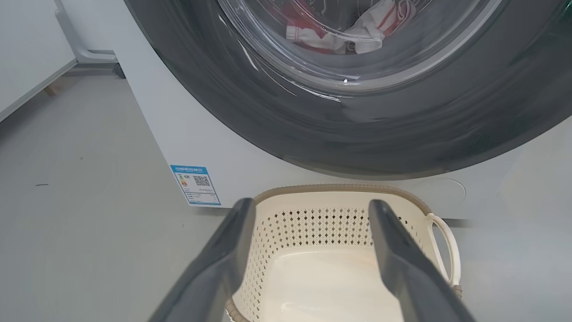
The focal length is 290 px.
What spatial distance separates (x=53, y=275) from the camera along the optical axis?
45.1 centimetres

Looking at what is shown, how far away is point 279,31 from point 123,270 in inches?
16.65

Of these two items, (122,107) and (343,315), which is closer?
(343,315)

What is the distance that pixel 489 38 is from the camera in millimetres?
261

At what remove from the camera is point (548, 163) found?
619 millimetres

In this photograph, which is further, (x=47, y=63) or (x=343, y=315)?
(x=47, y=63)

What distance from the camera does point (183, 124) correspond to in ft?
1.475

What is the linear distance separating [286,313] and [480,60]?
1.311 ft

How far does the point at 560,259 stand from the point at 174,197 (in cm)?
72.9

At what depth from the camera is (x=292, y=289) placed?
1.409 ft

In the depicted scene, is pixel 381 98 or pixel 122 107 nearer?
pixel 381 98

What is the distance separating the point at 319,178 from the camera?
0.453m

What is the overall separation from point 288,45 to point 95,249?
1.453 feet

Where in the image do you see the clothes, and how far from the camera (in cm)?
(353, 31), 34.3 cm

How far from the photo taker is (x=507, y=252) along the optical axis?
0.464 meters

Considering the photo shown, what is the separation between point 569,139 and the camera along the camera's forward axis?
2.228 feet

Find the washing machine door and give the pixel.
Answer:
(410, 131)

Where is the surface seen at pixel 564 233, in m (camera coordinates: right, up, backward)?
(0.546, -0.142, -0.485)

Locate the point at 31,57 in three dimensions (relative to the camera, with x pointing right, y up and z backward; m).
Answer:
(-0.764, 0.311, -0.923)
